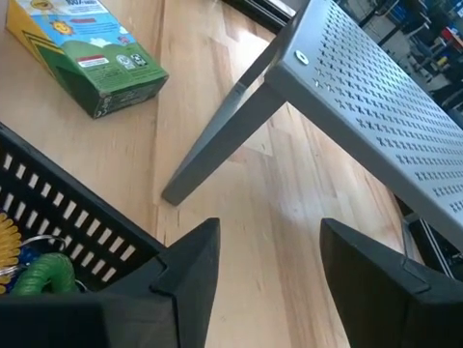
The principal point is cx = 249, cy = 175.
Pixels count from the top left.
Measured from the gripper fingertips, where does the grey perforated riser sit? Use inches and the camera axes x right, y up, z backward, and give x, y, z. [2.0, 2.7, -3.0]
